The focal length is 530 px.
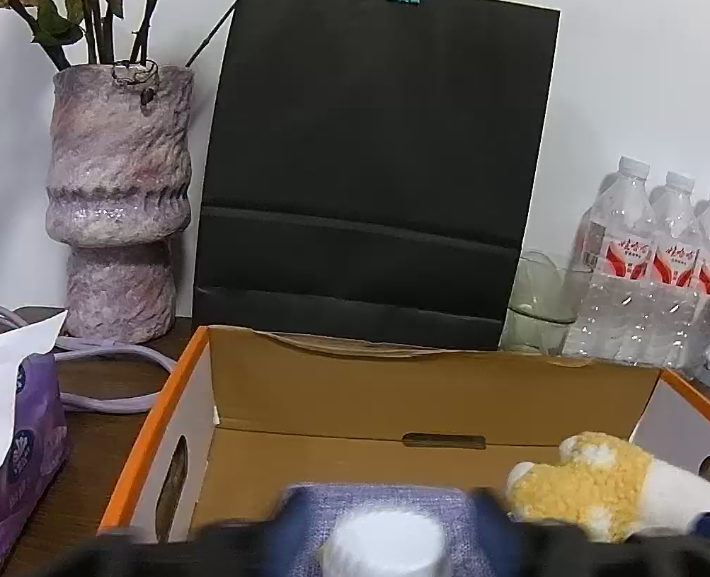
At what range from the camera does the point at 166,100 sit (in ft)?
1.272

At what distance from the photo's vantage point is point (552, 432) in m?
0.348

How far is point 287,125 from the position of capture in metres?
0.384

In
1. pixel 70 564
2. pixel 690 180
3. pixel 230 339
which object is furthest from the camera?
pixel 690 180

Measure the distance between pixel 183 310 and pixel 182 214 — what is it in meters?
0.116

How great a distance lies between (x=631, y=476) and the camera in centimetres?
22.9

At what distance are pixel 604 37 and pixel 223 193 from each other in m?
0.408

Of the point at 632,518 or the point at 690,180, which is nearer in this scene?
the point at 632,518

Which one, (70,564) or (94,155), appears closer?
(70,564)

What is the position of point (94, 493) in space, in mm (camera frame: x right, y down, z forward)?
(-147, 107, 252)

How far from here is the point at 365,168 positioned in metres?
0.396

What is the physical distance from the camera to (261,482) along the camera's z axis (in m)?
0.283

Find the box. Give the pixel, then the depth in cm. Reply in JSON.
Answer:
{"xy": [431, 382], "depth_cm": 32.9}

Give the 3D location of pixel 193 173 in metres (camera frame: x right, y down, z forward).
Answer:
(-0.151, -0.111, 0.473)

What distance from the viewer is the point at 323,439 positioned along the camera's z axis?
0.332 meters

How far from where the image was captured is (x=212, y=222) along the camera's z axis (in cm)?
39.5

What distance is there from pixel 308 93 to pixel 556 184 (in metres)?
0.276

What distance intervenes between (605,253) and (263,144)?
13.09 inches
